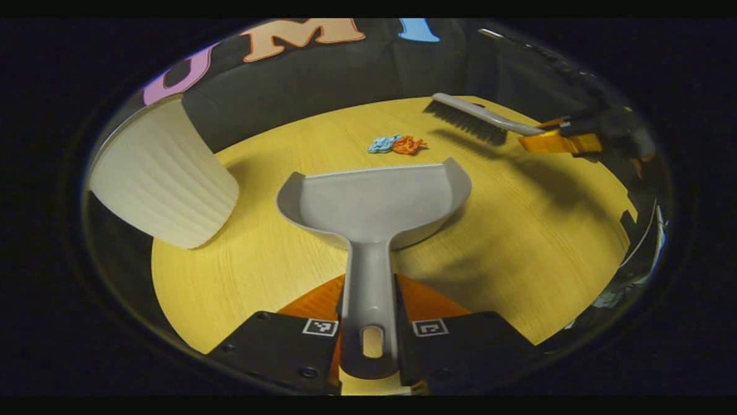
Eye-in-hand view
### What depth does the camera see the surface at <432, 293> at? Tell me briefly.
The distance between the lens and the surface at <432, 293> is 10.3 centimetres.

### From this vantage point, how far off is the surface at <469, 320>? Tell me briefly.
The surface at <469, 320> is at a depth of 6.5 centimetres.

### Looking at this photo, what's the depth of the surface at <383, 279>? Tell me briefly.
From where the picture was taken, the surface at <383, 279> is about 12.6 centimetres away.

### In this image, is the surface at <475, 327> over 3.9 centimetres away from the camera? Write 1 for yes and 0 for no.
1

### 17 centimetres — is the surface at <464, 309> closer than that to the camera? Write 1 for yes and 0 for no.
1

